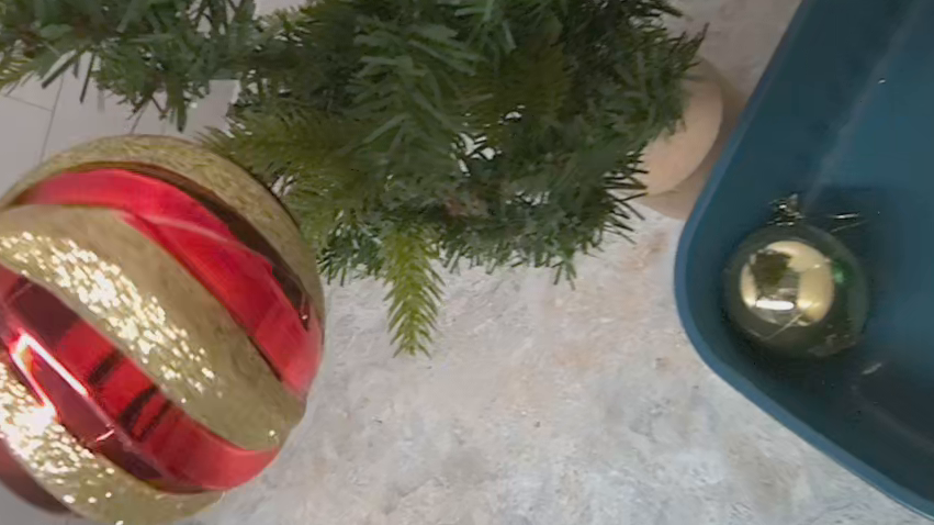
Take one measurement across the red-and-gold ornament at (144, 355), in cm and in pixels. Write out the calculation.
True size ≈ 8.1 cm
Opposite edges: (53, 157), (211, 502)
Size in pixels = √((211 − 53)² + (502 − 157)²) = 379 px
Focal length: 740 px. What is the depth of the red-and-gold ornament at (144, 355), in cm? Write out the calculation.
Depth = focal length × true size / size in pixels = 740 × 8.1 / 379 = 15.8 cm
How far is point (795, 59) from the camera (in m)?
0.33
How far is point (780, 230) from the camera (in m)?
0.33
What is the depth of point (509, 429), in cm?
46.8
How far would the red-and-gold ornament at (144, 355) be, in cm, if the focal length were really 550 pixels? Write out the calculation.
Depth = focal length × true size / size in pixels = 550 × 8.1 / 379 = 11.8 cm
